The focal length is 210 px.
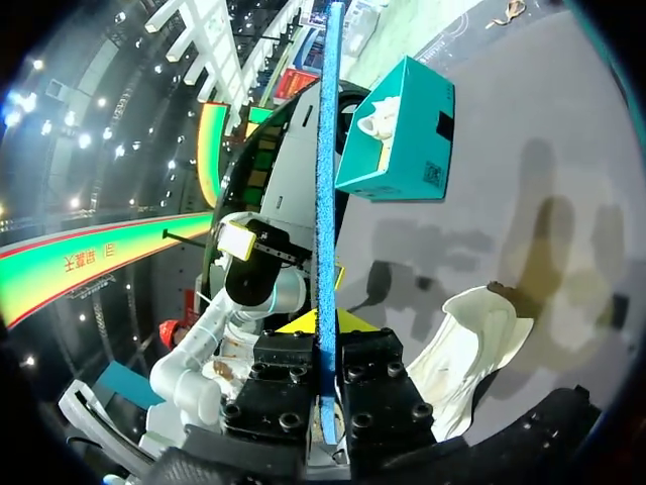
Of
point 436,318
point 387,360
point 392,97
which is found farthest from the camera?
point 392,97

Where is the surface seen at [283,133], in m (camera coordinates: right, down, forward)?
(-0.566, -1.256, 2.478)

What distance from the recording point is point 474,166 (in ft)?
0.98

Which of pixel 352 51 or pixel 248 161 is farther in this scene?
pixel 352 51

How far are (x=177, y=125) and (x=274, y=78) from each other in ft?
11.55

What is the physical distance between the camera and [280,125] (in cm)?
243.9

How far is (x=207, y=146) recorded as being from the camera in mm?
5512

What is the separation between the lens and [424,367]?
0.665ft

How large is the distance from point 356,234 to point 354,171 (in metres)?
0.23

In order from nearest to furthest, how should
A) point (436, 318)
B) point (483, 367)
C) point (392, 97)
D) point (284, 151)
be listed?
point (483, 367) → point (436, 318) → point (392, 97) → point (284, 151)

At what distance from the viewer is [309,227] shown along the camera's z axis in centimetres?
265.2

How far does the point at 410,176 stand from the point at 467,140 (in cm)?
14.8

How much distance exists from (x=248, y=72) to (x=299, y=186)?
6214 mm

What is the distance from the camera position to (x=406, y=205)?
19.87 inches

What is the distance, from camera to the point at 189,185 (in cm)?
556.6

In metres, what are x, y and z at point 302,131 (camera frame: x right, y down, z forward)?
(-0.317, -1.261, 2.458)

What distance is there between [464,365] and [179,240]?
7.28m

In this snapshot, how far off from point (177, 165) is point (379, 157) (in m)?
6.94

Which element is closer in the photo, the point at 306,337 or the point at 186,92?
the point at 306,337

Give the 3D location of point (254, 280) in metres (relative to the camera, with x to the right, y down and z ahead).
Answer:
(-0.094, 0.061, 0.262)

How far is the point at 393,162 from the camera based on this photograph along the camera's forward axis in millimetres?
336

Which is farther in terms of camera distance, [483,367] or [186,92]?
[186,92]

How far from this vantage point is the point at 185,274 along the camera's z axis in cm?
566.9
